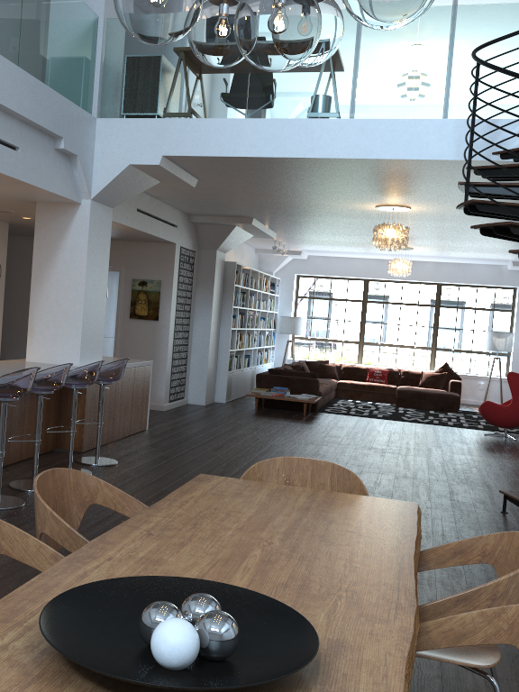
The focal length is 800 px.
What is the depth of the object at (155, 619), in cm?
171.2
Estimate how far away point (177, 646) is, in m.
1.563
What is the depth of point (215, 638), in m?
1.616
